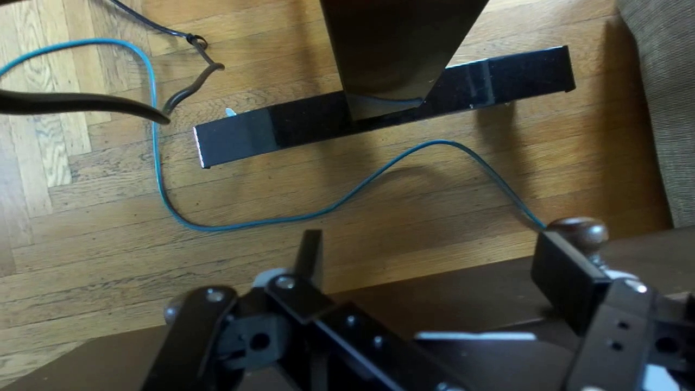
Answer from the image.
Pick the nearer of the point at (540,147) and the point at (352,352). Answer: The nearer to the camera, of the point at (540,147) and the point at (352,352), is the point at (352,352).
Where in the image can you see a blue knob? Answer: The camera can't see the blue knob from here.
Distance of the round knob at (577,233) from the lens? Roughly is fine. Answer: The distance from the camera to the round knob at (577,233) comes out to 18 cm.
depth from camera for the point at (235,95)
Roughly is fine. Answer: The point at (235,95) appears at a camera distance of 78 cm.
